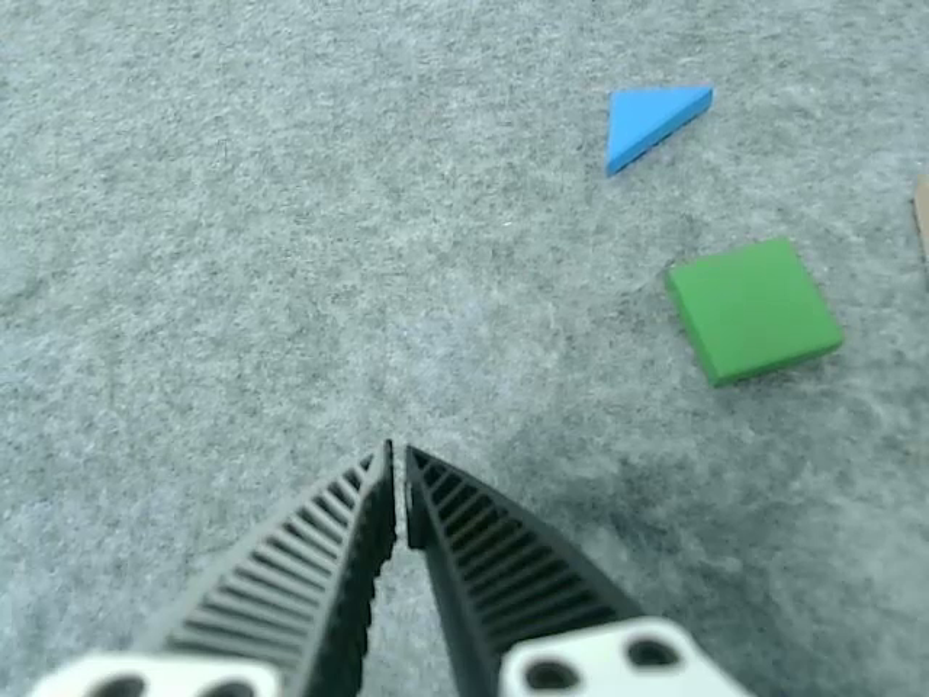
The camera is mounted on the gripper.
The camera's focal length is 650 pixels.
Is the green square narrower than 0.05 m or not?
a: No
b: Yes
b: Yes
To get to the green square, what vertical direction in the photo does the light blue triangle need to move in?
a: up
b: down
b: down
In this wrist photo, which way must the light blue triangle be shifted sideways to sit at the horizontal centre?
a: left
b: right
a: left
